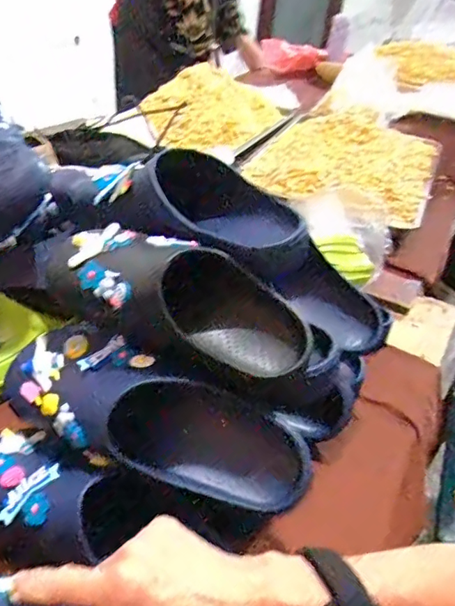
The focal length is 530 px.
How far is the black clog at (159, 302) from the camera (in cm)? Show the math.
Endpoints: (36, 258), (313, 341)
Actual span ≈ 26.7 cm
Apparent span = √((313 - 36)² + (341 - 258)²) = 289 px
Depth = focal length · actual span / apparent span = 530 · 26.7 / 289 = 49.0 cm
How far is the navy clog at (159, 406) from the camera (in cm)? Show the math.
Endpoints: (19, 353), (300, 499)
Actual span ≈ 28.7 cm
Apparent span = √((300 - 19)² + (499 - 353)²) = 317 px
Depth = focal length · actual span / apparent span = 530 · 28.7 / 317 = 48.0 cm
